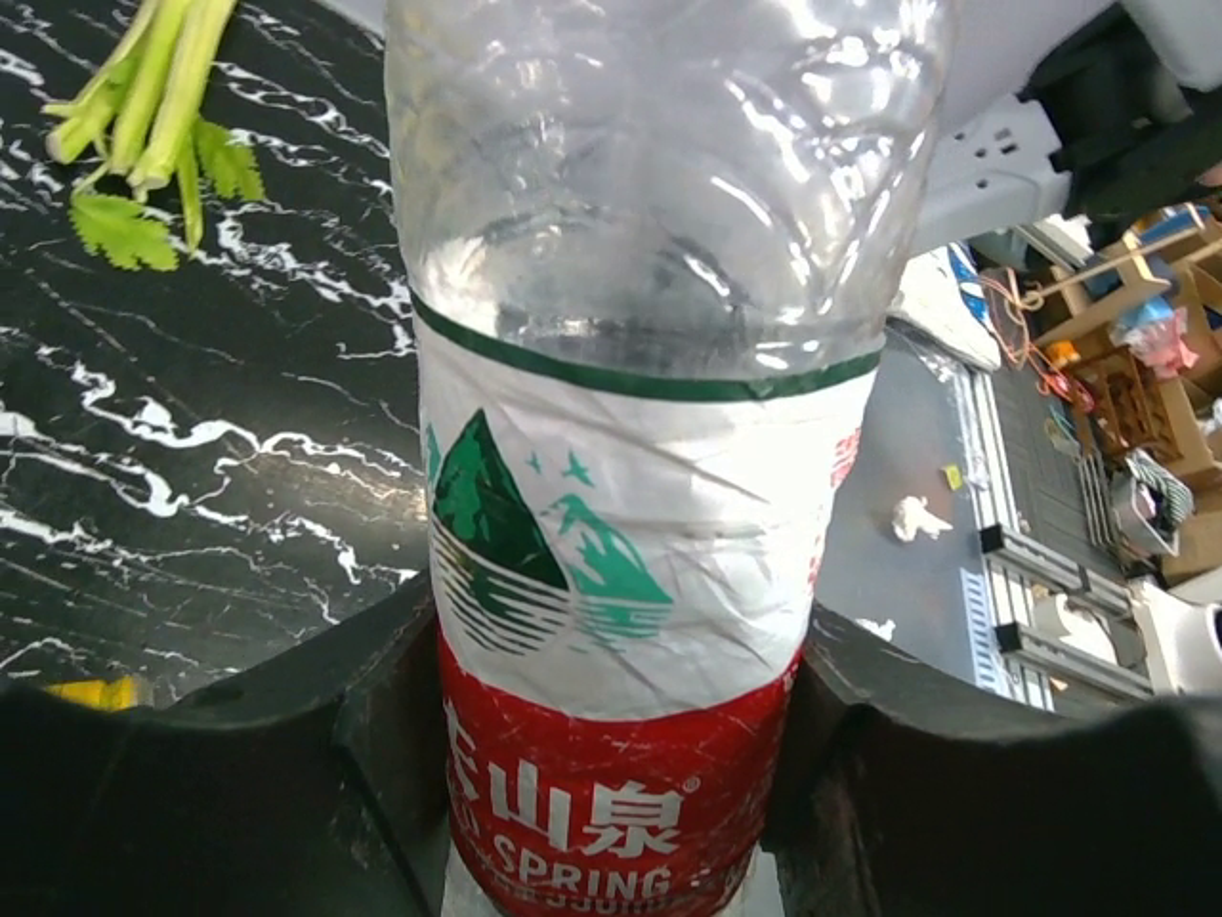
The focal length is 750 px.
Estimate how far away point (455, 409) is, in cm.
7.2
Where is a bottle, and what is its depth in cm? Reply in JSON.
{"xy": [659, 195], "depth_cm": 6.3}
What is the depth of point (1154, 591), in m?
0.898
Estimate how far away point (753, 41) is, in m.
0.062
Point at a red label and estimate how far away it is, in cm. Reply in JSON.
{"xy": [579, 816], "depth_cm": 8.5}
